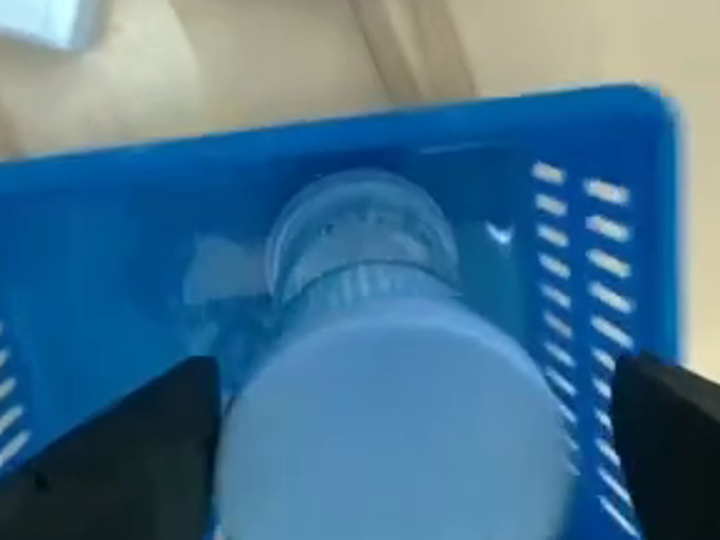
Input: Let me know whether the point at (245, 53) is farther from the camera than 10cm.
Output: Yes
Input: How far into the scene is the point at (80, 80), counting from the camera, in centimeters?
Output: 18.3cm
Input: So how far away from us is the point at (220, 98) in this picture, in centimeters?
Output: 18.5cm
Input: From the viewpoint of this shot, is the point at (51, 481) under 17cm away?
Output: Yes
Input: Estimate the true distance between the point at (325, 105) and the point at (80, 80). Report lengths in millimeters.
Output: 56mm
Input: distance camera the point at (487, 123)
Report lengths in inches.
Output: 5.2in
